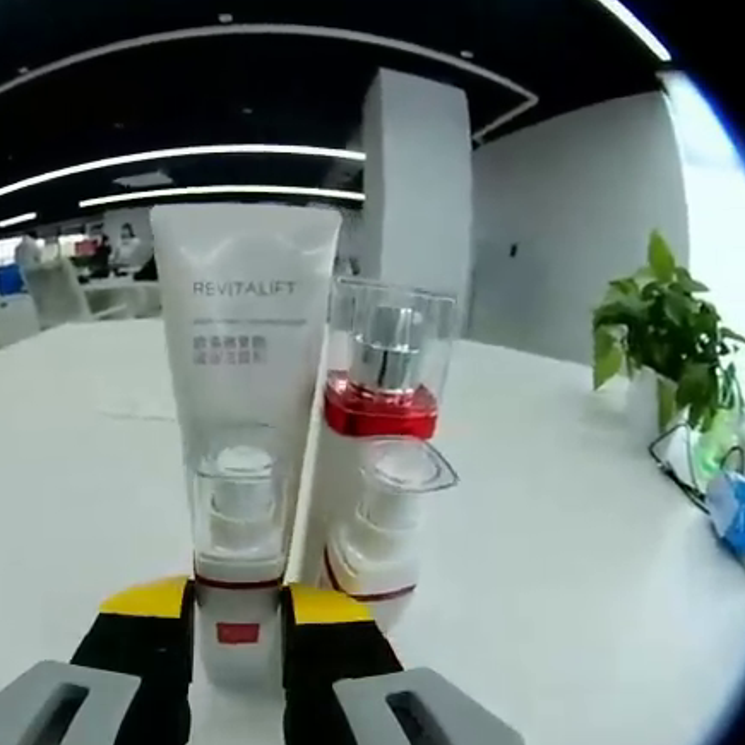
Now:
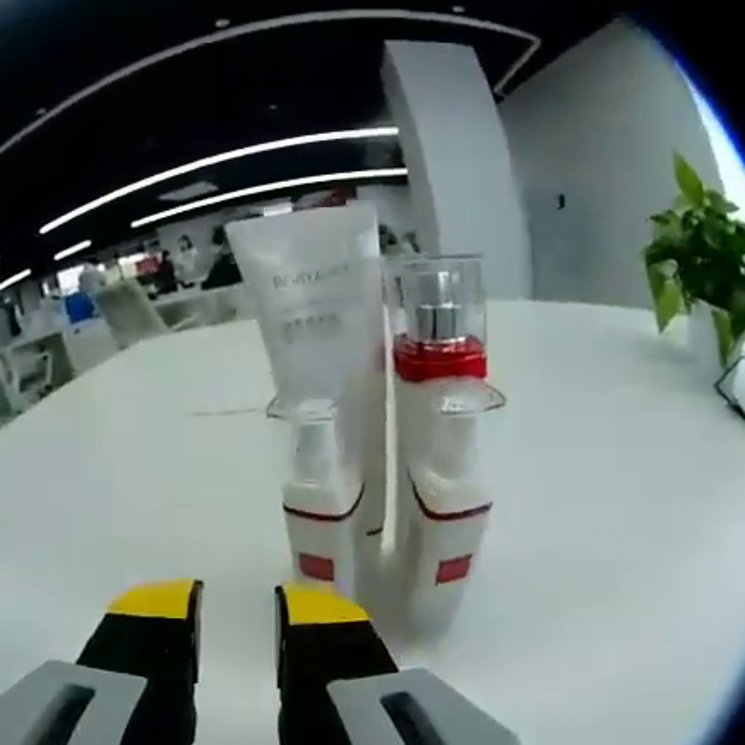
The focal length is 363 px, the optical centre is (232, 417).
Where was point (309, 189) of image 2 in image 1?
[261, 197]
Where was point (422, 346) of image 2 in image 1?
[362, 392]
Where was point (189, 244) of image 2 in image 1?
[131, 232]
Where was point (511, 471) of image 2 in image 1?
[430, 518]
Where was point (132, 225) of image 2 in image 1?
[80, 204]
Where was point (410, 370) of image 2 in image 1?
[343, 419]
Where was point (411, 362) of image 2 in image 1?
[347, 410]
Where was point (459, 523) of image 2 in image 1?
[375, 604]
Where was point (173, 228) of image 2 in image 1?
[120, 214]
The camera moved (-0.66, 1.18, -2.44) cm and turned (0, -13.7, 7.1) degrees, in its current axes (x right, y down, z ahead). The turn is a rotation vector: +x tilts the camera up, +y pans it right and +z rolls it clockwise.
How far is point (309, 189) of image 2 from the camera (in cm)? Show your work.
Same point in image 1: (261, 197)
Lens distortion: too large to triangulate
Depth ≈ 411.9 cm
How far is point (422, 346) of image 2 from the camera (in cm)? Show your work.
Same point in image 1: (362, 392)
Lens distortion: too large to triangulate
Depth ≈ 11.9 cm
